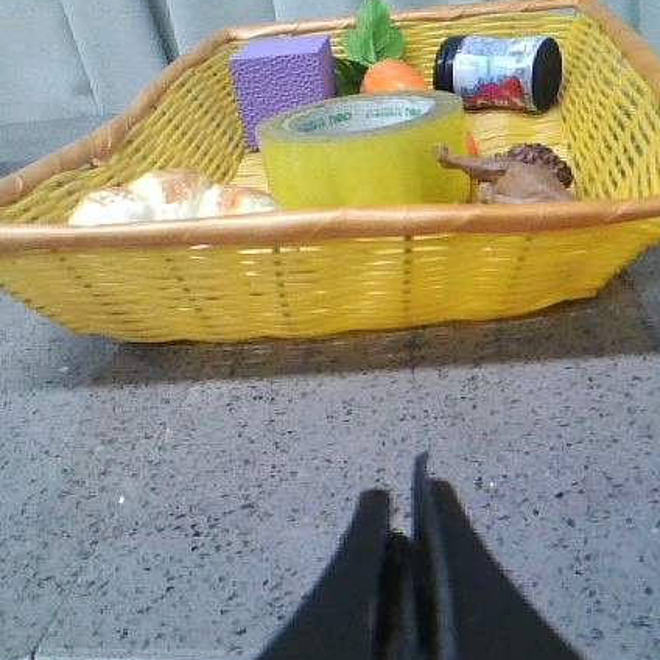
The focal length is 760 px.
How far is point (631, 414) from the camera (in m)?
0.253
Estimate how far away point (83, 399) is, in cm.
30.1
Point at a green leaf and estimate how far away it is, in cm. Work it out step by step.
Location: (371, 36)
Endpoints: (354, 22), (400, 52)
Size in pixels = √((400 − 354)² + (52 − 22)²) = 55 px
Physical size ≈ 3.9 cm
Distance from the camera = focal length × physical size / size in pixels = 760 × 3.9 / 55 = 53.9 cm
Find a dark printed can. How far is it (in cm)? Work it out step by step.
Location: (500, 70)
Endpoints: (435, 72), (562, 75)
Size in pixels = √((562 − 435)² + (75 − 72)²) = 127 px
Physical size ≈ 8.8 cm
Distance from the camera = focal length × physical size / size in pixels = 760 × 8.8 / 127 = 52.7 cm
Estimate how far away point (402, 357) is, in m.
0.301
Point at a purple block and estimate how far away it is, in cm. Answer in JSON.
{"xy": [284, 80], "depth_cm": 50.2}
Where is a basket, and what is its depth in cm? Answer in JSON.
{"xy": [335, 277], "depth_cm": 27.8}
